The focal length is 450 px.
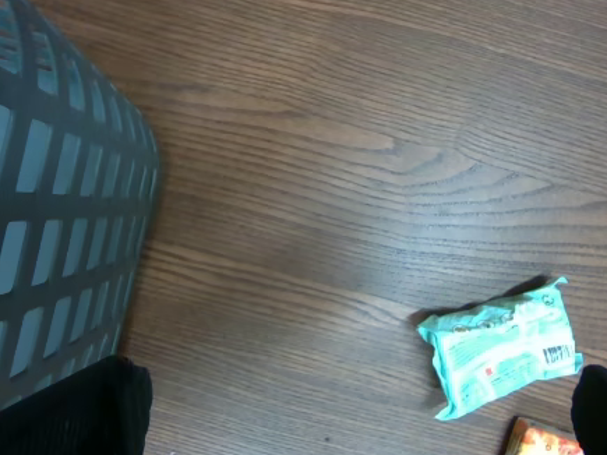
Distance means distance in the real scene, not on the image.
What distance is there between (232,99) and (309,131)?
6.3 cm

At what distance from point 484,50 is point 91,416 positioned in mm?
360

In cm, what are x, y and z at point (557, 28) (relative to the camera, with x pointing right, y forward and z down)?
(20.5, 34.0, -16.1)

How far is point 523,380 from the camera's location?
324 mm

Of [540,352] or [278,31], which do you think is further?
[278,31]

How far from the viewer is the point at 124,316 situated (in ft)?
1.172

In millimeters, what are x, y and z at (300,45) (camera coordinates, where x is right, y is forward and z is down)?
(-1, 350, -140)

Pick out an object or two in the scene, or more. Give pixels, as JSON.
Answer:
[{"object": "dark mesh basket", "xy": [7, 193]}]

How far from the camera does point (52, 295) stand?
8.06 inches

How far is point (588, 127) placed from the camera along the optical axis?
33.9 cm

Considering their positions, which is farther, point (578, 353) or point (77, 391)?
point (578, 353)

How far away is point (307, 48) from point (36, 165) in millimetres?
235

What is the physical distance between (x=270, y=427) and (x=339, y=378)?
6.5cm

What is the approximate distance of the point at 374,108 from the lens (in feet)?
1.141

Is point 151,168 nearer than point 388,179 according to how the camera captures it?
Yes

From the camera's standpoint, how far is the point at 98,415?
0.286ft

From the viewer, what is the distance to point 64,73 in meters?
0.183

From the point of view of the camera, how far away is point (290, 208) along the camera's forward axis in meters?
0.352
